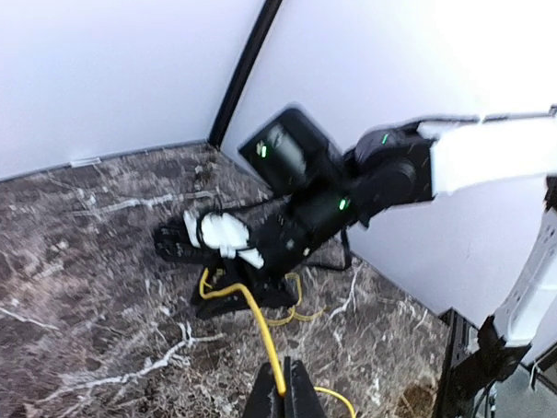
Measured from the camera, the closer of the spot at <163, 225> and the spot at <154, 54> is the spot at <163, 225>.
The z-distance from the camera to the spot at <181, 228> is 24.9 centimetres.
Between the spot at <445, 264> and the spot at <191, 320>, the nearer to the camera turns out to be the spot at <191, 320>.
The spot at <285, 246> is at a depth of 28.9 centimetres.
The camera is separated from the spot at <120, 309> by 32.1 centimetres.
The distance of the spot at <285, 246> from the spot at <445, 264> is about 48.4 centimetres.
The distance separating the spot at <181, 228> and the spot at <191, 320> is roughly 16.3 centimetres.
